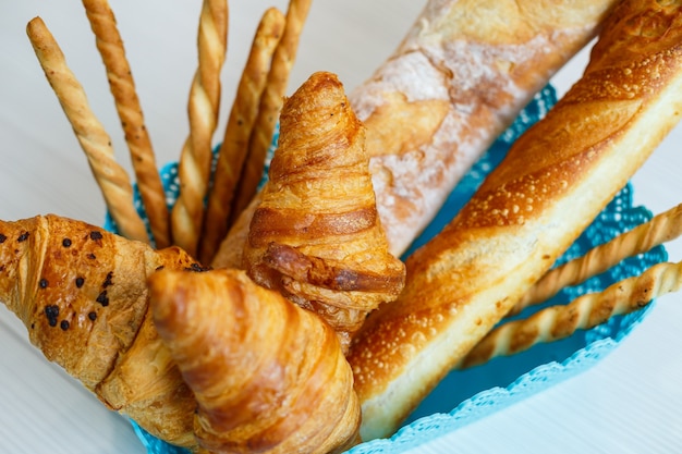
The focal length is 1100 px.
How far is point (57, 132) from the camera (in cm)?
60.6
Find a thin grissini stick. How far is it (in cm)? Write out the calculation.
Location: (239, 132)
Edges: (202, 260), (273, 8)
Span in pixels = sqrt((273 - 202)^2 + (260 - 8)^2) = 262 px
Actual span ≈ 12.5 cm
Depth = focal length * actual span / span in pixels = 1100 * 12.5 / 262 = 52.5 cm
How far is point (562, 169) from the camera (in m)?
0.488
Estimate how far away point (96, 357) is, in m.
0.414
